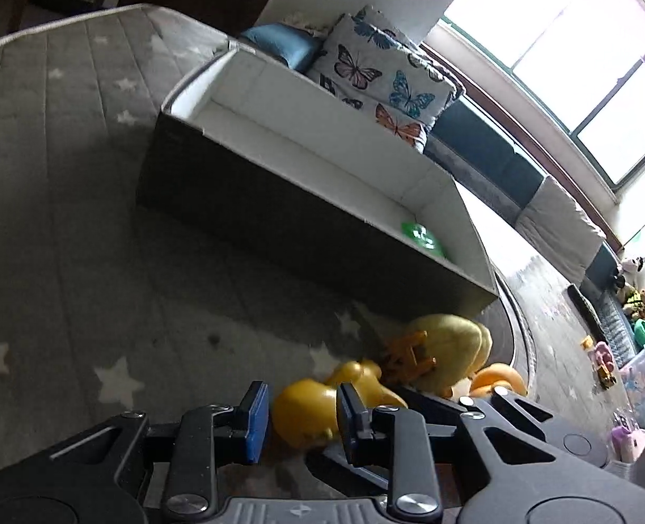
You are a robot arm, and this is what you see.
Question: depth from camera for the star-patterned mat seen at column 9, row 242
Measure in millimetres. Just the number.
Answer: 184

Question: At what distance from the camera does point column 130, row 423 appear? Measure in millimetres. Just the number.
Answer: 84

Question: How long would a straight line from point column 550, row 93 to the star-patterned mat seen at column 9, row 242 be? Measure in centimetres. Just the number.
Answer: 301.2

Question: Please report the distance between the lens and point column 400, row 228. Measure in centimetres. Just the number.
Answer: 43.9

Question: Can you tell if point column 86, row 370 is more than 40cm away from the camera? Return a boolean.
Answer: false

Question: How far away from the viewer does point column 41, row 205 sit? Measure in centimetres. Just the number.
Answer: 21.3

